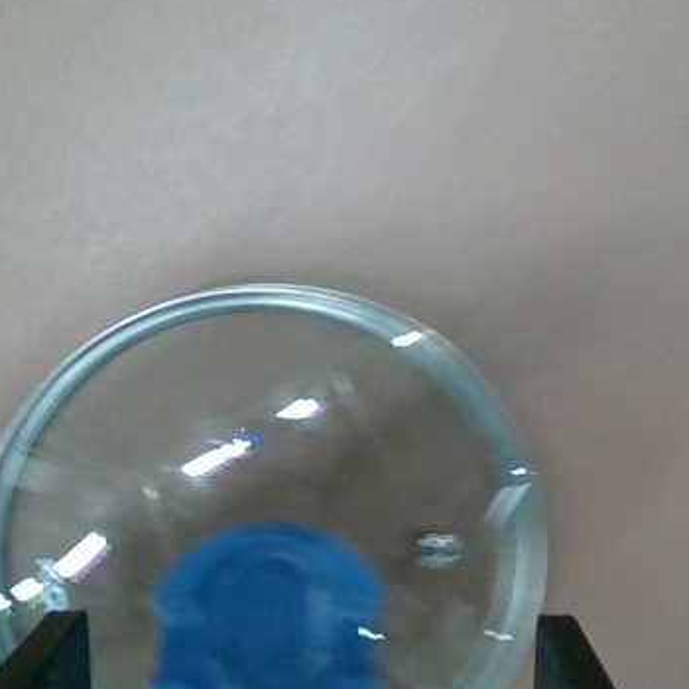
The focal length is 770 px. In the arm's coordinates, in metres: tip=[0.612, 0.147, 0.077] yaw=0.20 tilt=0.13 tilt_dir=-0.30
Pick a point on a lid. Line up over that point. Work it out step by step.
Lid: at (276, 491)
Going straight down, the gripper lands at: (311, 577)
Error right in the picture ≈ -0.008 m
Error up in the picture ≈ 0.005 m
Picture right, in the arm's axes = (cos(yaw), sin(yaw)) = (cos(0.20), sin(0.20)) = (0.980, 0.199)
Picture up, in the arm's axes = (-sin(yaw), cos(yaw)) = (-0.199, 0.980)
Move = error right × picture right + error up × picture up = -0.008 × (0.980, 0.199) + 0.005 × (-0.199, 0.980) = (-0.009, 0.003) m
Target = tip + move = (0.612, 0.147) + (-0.009, 0.003) = (0.603, 0.150) m
Distance to move = √((-0.009)² + 0.003²) = 0.009 m
Lined up to begin with (within 0.02 m)? 0.009 < 0.02, so yes
